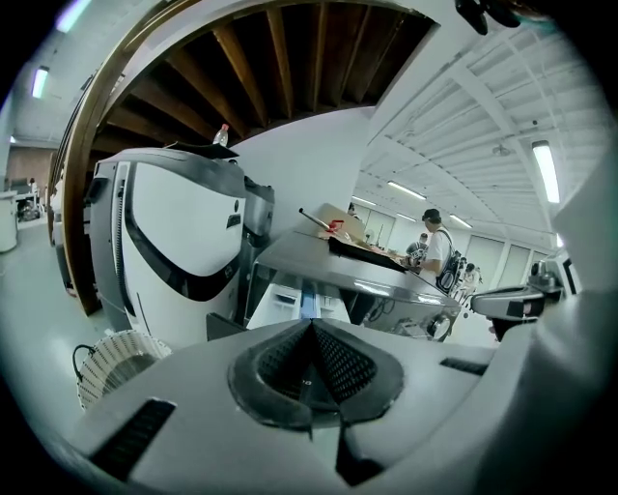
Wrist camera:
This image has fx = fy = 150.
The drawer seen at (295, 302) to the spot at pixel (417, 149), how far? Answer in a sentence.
Measured in 3D, the distance from the drawer seen at (295, 302) to the spot at pixel (417, 149) is 296.5 centimetres.
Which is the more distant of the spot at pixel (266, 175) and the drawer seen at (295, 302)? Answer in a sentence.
Between the drawer seen at (295, 302) and the spot at pixel (266, 175), the one that lies farther from the camera is the spot at pixel (266, 175).
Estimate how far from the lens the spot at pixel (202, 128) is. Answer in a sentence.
The spot at pixel (202, 128) has a depth from the camera of 91.1 centimetres.
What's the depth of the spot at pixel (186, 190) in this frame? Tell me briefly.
The depth of the spot at pixel (186, 190) is 32.1 centimetres.
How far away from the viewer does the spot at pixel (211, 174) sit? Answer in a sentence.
The spot at pixel (211, 174) appears at a camera distance of 37.6 centimetres.
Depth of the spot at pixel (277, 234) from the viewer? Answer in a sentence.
The distance from the camera to the spot at pixel (277, 234) is 166.9 centimetres.
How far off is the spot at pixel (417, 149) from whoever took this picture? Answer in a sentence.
The spot at pixel (417, 149) lies at roughly 182.6 centimetres from the camera.
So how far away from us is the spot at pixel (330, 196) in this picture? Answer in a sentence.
The spot at pixel (330, 196) appears at a camera distance of 159.9 centimetres.
